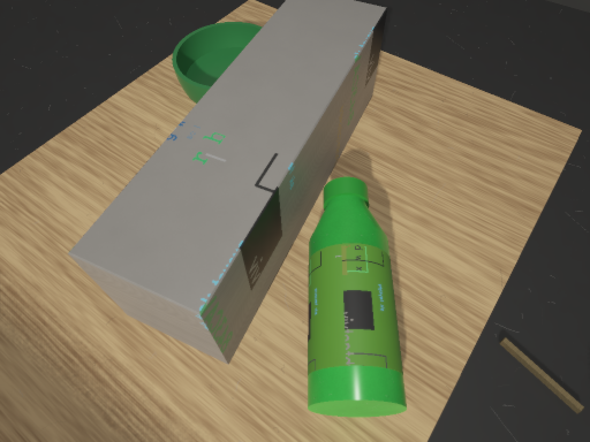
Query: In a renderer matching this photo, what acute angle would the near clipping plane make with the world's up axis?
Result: Approx. 57 degrees.
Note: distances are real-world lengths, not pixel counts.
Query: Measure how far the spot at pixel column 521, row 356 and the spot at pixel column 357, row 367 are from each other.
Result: Approx. 111 mm.
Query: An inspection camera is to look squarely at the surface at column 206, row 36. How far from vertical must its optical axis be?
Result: Approx. 85 degrees.
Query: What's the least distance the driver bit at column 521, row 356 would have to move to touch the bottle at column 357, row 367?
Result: Approx. 67 mm.
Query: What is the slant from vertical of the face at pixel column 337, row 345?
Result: Approx. 65 degrees.
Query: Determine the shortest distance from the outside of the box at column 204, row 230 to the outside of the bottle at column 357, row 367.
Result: Approx. 7 mm.
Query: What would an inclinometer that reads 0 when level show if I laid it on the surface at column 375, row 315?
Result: Approx. 23 degrees.
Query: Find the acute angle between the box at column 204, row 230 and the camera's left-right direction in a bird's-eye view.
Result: Approx. 65 degrees.
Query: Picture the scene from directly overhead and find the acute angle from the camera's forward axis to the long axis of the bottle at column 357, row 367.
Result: Approx. 3 degrees.
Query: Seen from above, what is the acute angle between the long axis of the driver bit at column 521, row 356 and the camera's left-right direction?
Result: Approx. 50 degrees.
